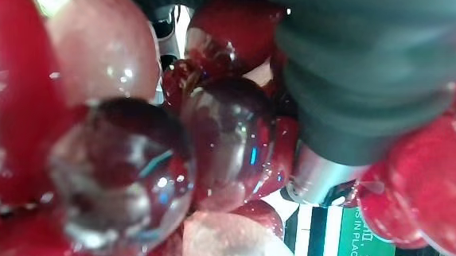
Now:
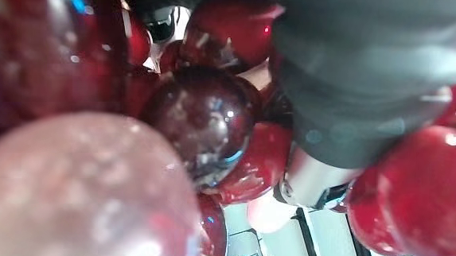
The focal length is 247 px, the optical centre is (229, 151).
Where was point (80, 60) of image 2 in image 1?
[7, 87]
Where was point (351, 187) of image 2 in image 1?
on the gripper
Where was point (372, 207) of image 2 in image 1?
on the gripper
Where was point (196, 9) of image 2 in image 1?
on the gripper
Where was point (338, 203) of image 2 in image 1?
on the gripper
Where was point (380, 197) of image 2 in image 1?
on the gripper
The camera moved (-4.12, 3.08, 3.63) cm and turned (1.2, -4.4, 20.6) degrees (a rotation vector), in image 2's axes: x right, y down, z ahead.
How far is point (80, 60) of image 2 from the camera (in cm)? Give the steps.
Same point in image 1: (7, 87)
Lens distortion: small
Corrected for the turn = (7, 87) rotated by (-1.2, 4.4, -20.6) degrees = (33, 170)
Disparity in y = 170 - 60 = 110 px
Pixels from centre = 170 - 151 = 19 px
Depth = (focal length * move down - pixels from centre * move ahead) / disparity = (247 * 3.08 - 19 * 3.63) / 110 = (760.76 - 68.97) / 110 = 691.79 / 110 = 6.3 cm
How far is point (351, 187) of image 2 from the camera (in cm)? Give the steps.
Same point in image 1: it moves with the camera, so can't triangulate
Depth: about 7.3 cm
